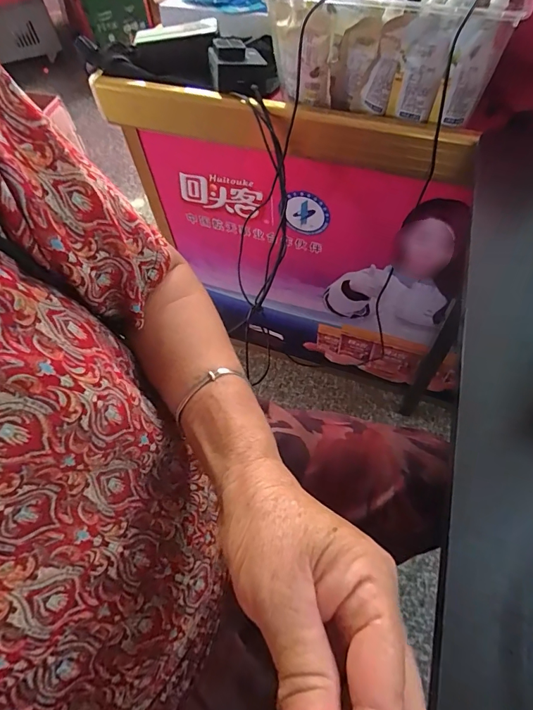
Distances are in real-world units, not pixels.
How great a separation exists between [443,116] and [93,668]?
0.609 metres

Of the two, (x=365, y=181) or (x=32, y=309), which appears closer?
(x=32, y=309)

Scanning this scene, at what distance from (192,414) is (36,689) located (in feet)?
0.523

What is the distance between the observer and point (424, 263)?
653mm

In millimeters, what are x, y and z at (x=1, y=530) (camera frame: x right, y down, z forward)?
(-125, 81, 208)

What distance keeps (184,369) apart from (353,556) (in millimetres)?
154

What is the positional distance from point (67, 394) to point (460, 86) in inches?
20.38

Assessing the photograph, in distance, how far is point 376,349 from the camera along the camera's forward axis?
3.030ft

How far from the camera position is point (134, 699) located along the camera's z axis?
300 mm

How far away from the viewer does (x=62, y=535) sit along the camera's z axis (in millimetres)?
234

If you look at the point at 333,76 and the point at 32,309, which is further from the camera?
the point at 333,76

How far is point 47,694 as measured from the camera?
243 mm

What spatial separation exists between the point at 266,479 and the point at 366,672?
84 mm

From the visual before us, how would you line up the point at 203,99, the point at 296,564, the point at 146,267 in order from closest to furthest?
the point at 296,564 < the point at 146,267 < the point at 203,99

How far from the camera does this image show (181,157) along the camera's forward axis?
655mm

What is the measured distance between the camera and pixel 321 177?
1.907 ft

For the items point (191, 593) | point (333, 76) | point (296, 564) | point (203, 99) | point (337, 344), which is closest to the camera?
point (296, 564)

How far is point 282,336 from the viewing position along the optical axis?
3.394 feet

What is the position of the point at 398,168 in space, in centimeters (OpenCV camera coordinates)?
(17.9, -25.5, 51.6)

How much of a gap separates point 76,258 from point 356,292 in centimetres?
63.1

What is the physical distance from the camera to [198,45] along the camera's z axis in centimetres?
56.3

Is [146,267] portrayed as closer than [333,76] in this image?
Yes

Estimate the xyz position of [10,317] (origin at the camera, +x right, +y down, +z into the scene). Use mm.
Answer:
(-118, -19, 190)
